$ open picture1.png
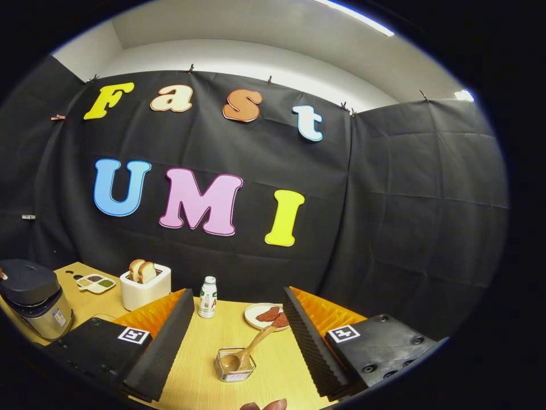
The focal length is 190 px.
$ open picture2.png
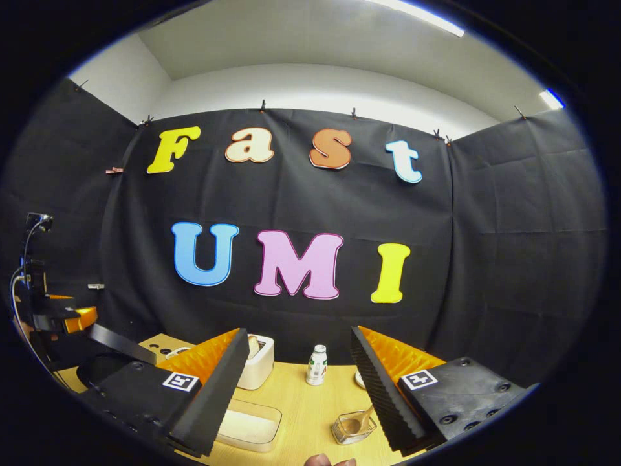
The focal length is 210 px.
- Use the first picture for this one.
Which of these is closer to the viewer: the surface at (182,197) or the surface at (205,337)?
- Looks like the surface at (205,337).
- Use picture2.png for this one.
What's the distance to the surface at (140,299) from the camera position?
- Roughly 26.7 inches.
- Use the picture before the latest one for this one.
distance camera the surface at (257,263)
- It's roughly 34.1 inches from the lens.
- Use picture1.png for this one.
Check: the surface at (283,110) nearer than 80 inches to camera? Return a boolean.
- true
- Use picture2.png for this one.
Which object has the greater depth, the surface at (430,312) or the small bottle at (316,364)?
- the surface at (430,312)
